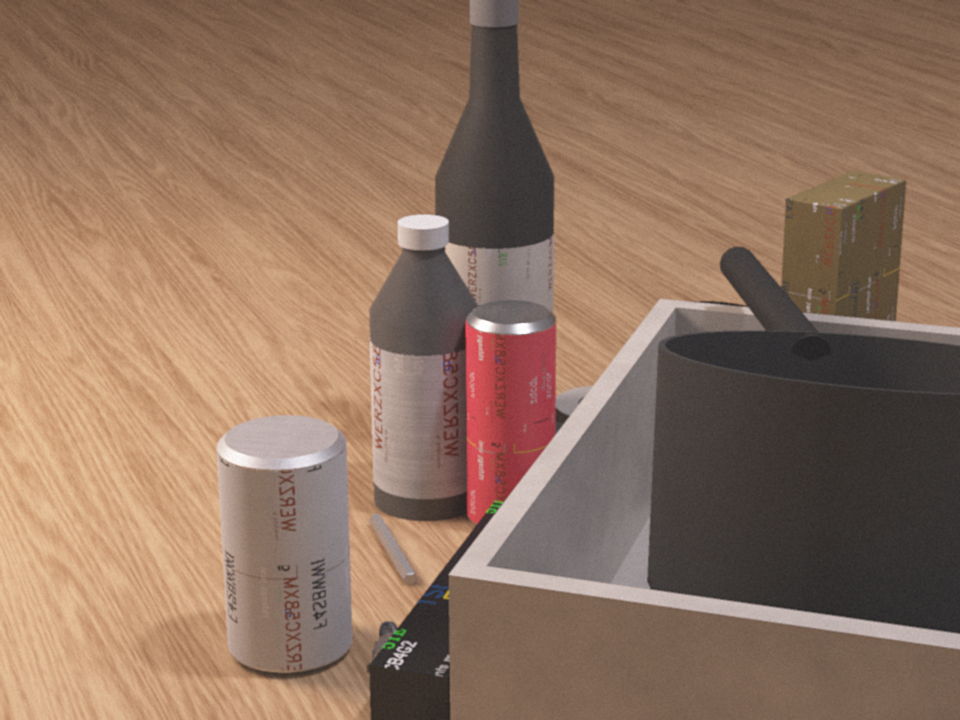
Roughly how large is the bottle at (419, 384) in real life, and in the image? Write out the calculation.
Real size ≈ 18.6 cm
Endpoints: (412, 520), (428, 215)
Size in the image = √((428 − 412)² + (520 − 215)²) = 305 px
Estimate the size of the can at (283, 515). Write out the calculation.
Real size ≈ 13.3 cm
Endpoints: (280, 416), (289, 674)
Size in the image = √((289 − 280)² + (674 − 416)²) = 258 px
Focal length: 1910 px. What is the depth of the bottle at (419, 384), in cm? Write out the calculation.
Depth = focal length × real size / size in the image = 1910 × 18.6 / 305 = 116.5 cm
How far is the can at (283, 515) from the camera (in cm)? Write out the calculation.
Depth = focal length × real size / size in the image = 1910 × 13.3 / 258 = 98.5 cm
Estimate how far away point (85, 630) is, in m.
1.04
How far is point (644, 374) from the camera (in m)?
1.11
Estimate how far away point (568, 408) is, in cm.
129.0
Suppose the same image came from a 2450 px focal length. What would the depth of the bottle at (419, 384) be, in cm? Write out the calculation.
Depth = focal length × real size / size in the image = 2450 × 18.6 / 305 = 149.4 cm
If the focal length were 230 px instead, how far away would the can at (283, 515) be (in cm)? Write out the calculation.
Depth = focal length × real size / size in the image = 230 × 13.3 / 258 = 11.9 cm
